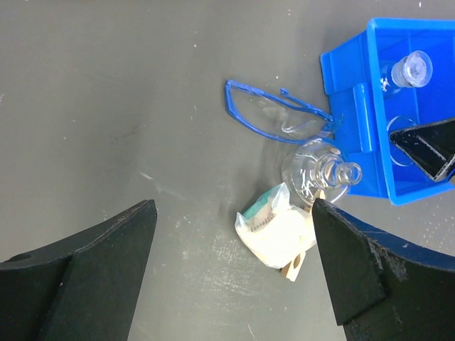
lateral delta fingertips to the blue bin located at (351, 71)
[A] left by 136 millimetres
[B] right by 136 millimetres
B
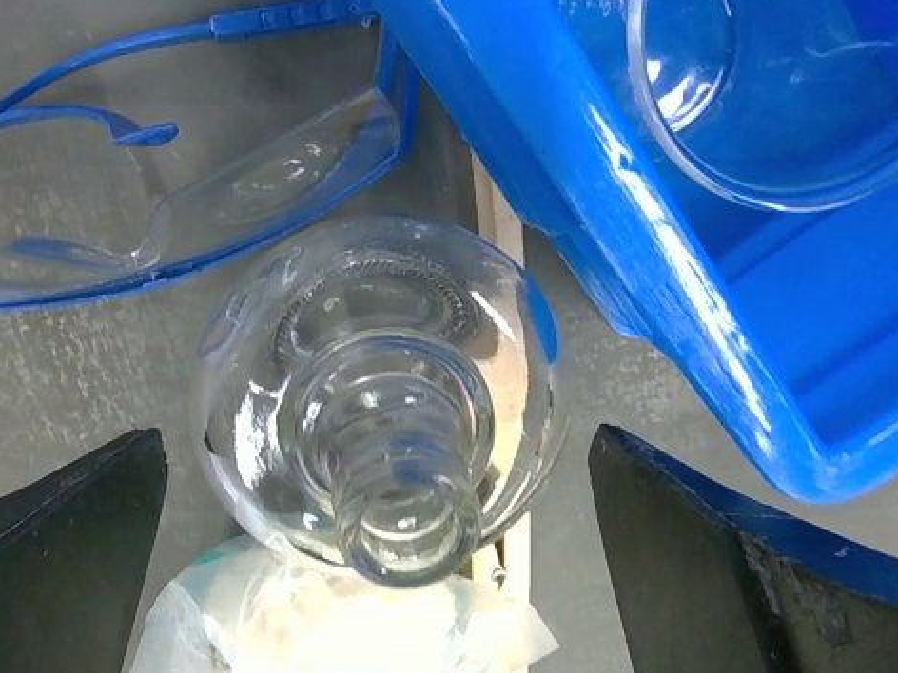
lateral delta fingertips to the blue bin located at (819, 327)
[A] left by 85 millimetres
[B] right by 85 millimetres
B
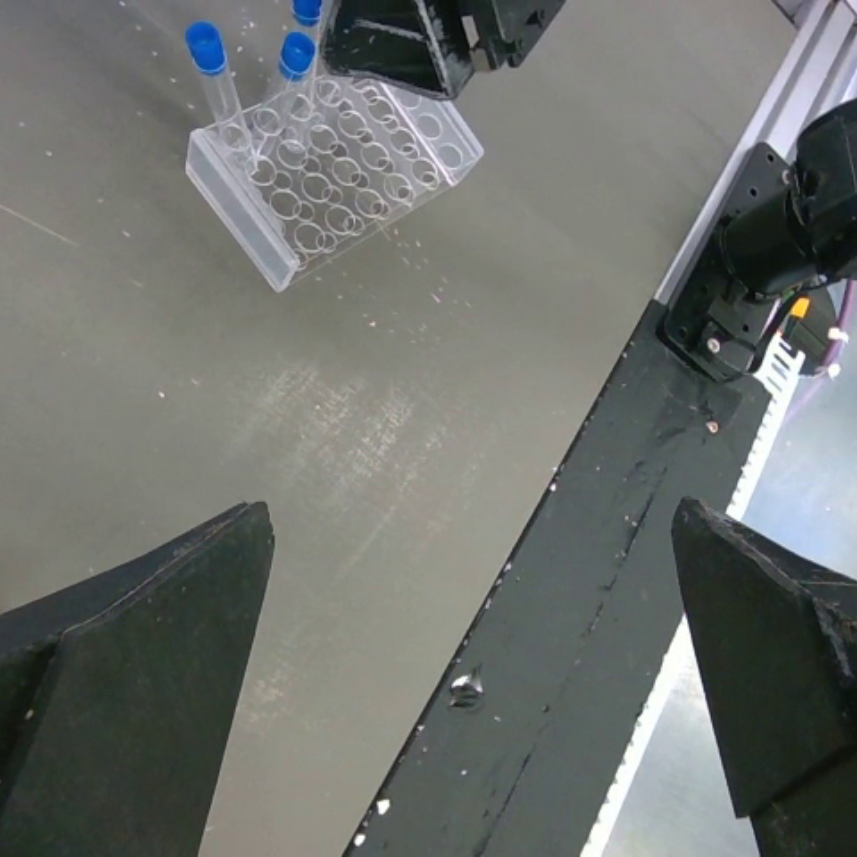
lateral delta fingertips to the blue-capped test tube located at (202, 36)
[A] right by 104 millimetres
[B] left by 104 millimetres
B
